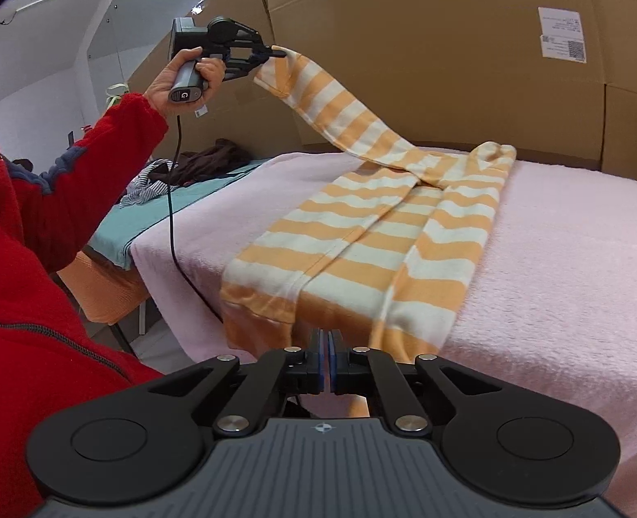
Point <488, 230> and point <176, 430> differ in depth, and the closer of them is point <176, 430>.
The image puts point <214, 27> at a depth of 0.328 m.
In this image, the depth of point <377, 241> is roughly 0.265 m.
